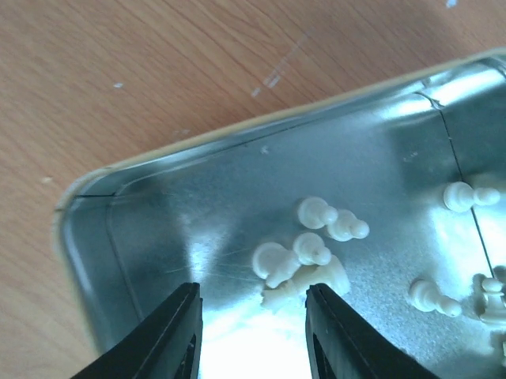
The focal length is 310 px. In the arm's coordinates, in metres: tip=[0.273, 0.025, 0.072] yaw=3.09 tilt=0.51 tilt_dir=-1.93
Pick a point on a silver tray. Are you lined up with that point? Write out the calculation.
Silver tray: at (159, 220)
Going straight down, the gripper lands at: (235, 268)
Error right in the picture ≈ -0.036 m
Error up in the picture ≈ 0.023 m
Picture right, in the arm's axes = (cos(yaw), sin(yaw)) = (cos(3.09), sin(3.09)) = (-0.999, 0.052)
Picture up, in the arm's axes = (-sin(yaw), cos(yaw)) = (-0.052, -0.999)
Move = error right × picture right + error up × picture up = -0.036 × (-0.999, 0.052) + 0.023 × (-0.052, -0.999) = (0.035, -0.025) m
New position = tip + move = (0.273, 0.025) + (0.035, -0.025) = (0.308, 0.000) m
Length of the move = √(0.035² + (-0.025)²) = 0.043 m
Lined up (within 0.02 m)? 0.043 ≥ 0.02, so no
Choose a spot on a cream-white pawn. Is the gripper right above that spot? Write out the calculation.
Cream-white pawn: at (425, 298)
Going straight down, the gripper lands at: (235, 268)
Error right in the picture ≈ 0.096 m
Error up in the picture ≈ -0.017 m
Picture right, in the arm's axes = (cos(yaw), sin(yaw)) = (cos(3.09), sin(3.09)) = (-0.999, 0.052)
Picture up, in the arm's axes = (-sin(yaw), cos(yaw)) = (-0.052, -0.999)
Move = error right × picture right + error up × picture up = 0.096 × (-0.999, 0.052) + (-0.017) × (-0.052, -0.999) = (-0.095, 0.022) m
New position = tip + move = (0.273, 0.025) + (-0.095, 0.022) = (0.178, 0.047) m
Length of the move = √((-0.095)² + 0.022²) = 0.098 m
Lined up (within 0.02 m)? 0.098 ≥ 0.02, so no
